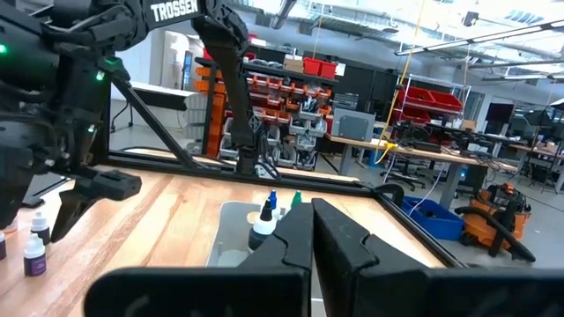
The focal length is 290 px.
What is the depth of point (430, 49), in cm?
494.9
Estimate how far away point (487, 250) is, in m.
2.467
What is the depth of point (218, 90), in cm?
249.3
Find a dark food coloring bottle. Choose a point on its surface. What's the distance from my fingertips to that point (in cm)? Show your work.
Where the fingertips would meet: pixel (311, 209), depth ~ 10.9 cm
Dark food coloring bottle: pixel (33, 254), depth ~ 31.7 cm
Ahead = object depth - fingertip depth = 31.7 - 10.9 = 20.8 cm
Right of the fingertips ~ -29.1 cm
Down from the fingertips ~ 8.7 cm
Straight-line distance = sqrt(ahead**2 + right**2 + down**2) = sqrt(20.8**2 + (-29.1)**2 + 8.7**2) = 36.8 cm
